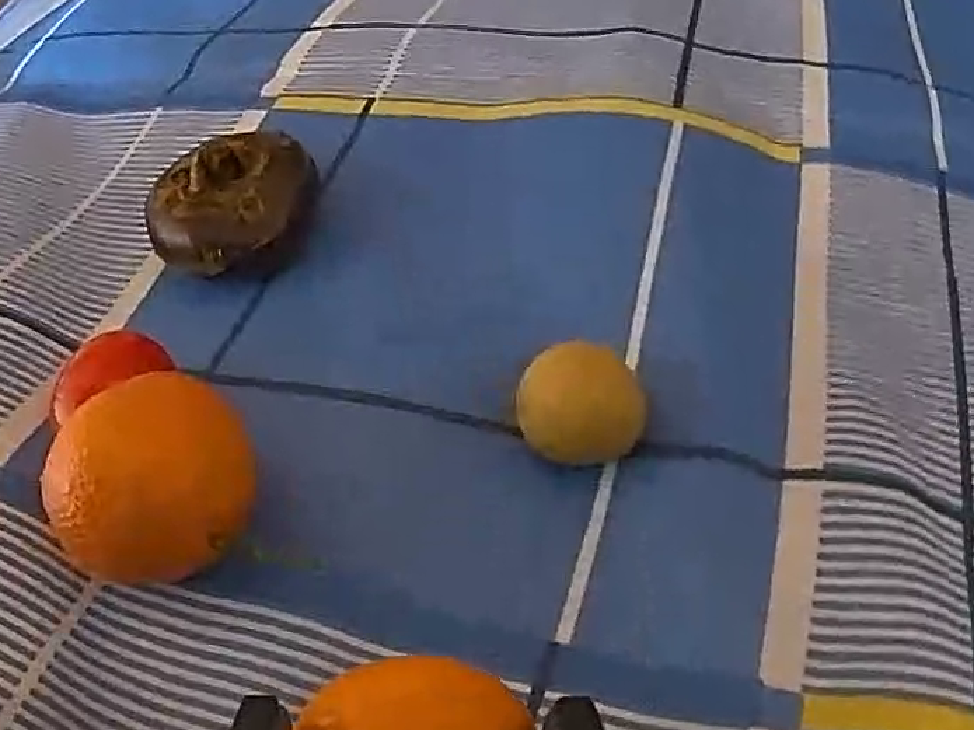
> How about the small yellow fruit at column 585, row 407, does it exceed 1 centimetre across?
Yes.
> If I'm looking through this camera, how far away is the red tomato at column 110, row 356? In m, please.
Around 0.180 metres.
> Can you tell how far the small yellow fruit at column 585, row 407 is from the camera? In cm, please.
Around 15.8 centimetres.
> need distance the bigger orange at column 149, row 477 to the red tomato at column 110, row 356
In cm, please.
Around 4.6 centimetres.
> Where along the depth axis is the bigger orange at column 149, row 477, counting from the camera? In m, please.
Around 0.149 metres.
